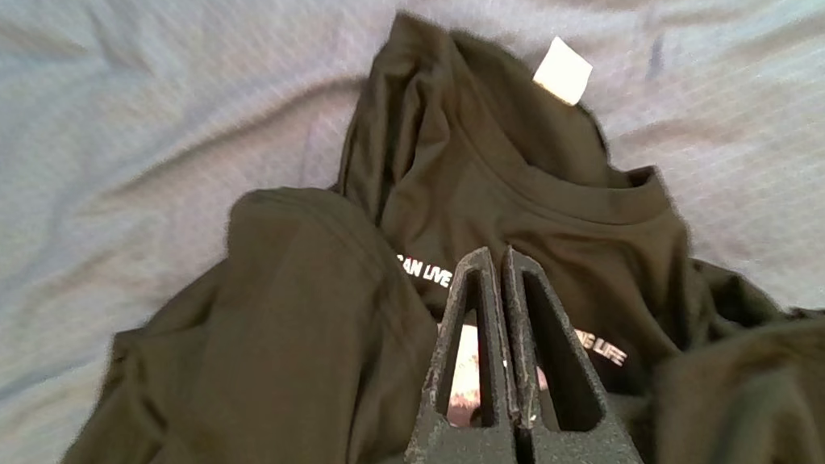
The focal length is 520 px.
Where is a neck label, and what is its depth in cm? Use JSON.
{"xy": [563, 69], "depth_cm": 29.0}
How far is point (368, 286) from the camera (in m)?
0.26
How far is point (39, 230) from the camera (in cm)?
30.1
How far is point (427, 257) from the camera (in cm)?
27.6
